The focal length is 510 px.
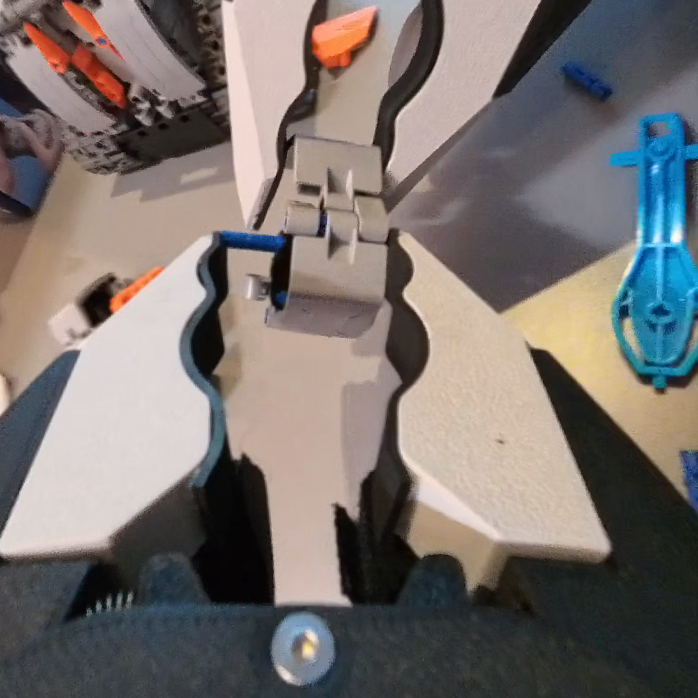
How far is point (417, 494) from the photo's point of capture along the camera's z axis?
0.237 ft

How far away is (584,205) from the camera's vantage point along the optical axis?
191 millimetres

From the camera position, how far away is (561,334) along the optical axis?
18.4 cm

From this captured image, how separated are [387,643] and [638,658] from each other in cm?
2.6

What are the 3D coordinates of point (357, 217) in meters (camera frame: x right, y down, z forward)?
(0.002, -0.034, 0.129)

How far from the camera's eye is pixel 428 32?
0.125 metres

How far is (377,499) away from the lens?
0.190 meters

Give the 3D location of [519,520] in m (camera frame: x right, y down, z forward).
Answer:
(0.021, 0.021, 0.069)

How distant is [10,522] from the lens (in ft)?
0.210

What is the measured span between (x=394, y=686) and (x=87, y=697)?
0.028 meters

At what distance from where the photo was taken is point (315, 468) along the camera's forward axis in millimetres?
209

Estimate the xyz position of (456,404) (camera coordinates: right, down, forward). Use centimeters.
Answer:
(1.6, 0.8, 8.4)

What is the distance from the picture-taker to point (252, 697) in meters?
0.049

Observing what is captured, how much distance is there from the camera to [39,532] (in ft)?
0.207
